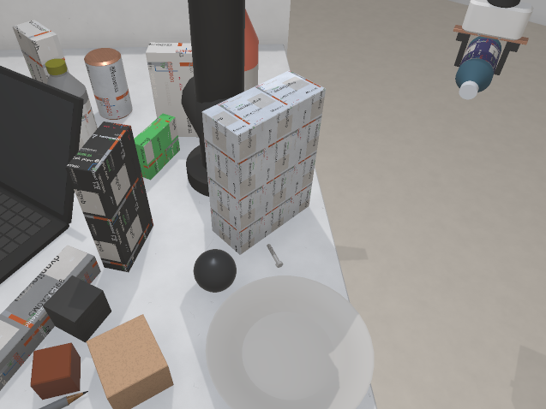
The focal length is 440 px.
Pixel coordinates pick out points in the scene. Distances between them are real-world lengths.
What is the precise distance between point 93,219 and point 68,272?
0.275 feet

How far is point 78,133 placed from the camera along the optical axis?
0.59m

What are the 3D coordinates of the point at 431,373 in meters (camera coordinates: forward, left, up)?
(1.339, -0.477, -0.511)

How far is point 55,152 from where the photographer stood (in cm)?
61.6

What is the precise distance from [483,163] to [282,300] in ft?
5.93

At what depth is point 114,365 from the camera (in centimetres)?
45.2

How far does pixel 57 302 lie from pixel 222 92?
34.0 cm

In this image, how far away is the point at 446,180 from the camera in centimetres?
196.6

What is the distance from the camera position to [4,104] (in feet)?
2.10

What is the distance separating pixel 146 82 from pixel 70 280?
0.56 metres

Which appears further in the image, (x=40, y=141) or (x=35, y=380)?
(x=40, y=141)

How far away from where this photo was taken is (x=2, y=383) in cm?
47.6

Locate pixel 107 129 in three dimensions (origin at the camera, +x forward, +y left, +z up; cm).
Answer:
(52.1, 20.1, 9.1)

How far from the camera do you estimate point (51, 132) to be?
2.002ft

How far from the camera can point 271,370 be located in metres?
0.51

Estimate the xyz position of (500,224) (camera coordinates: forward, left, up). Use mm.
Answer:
(1791, -908, -80)

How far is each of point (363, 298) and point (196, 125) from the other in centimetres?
107.8

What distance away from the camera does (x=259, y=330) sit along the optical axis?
54.1cm

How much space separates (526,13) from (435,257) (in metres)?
1.07
